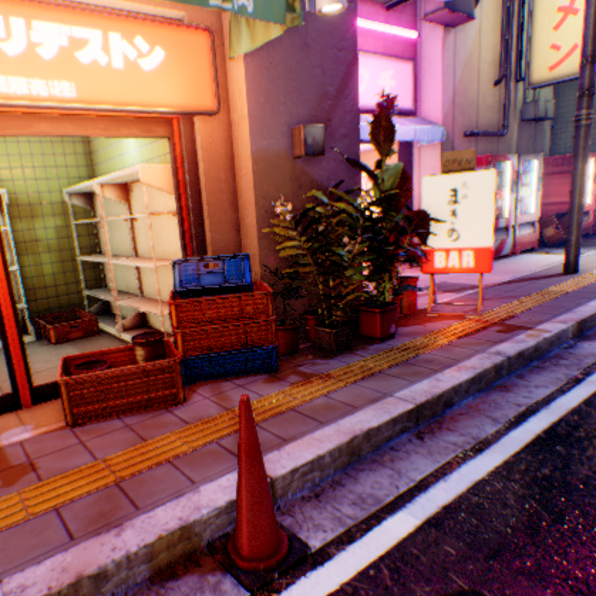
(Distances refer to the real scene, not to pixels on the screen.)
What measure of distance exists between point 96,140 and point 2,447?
4835 millimetres

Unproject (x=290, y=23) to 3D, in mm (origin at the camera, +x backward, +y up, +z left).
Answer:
(-3746, 2171, 85)

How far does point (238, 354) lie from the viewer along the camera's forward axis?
410cm

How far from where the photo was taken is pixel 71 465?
2.71m

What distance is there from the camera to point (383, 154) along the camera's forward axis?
5.06 m

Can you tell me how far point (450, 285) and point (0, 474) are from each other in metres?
6.89

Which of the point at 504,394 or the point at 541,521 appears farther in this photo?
the point at 504,394

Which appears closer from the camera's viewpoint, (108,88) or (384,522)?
(384,522)

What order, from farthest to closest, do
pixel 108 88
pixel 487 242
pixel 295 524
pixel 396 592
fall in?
1. pixel 487 242
2. pixel 108 88
3. pixel 295 524
4. pixel 396 592

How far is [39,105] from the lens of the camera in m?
3.36

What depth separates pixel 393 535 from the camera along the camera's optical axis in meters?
2.39

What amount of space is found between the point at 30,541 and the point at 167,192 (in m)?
3.39

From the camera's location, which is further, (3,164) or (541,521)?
(3,164)

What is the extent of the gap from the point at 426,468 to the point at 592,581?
0.99 meters

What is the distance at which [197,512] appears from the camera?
2258mm

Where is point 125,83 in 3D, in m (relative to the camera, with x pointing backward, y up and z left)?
(-3.82, 1.83, 1.49)

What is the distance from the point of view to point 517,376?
4.41 m

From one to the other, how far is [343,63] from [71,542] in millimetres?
5154

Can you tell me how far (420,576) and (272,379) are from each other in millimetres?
2164

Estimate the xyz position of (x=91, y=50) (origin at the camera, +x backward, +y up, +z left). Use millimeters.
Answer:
(-3610, 2005, 1689)

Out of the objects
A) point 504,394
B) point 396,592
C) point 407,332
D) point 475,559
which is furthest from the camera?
point 407,332

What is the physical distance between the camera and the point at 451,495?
2.72 m

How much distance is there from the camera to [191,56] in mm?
4216
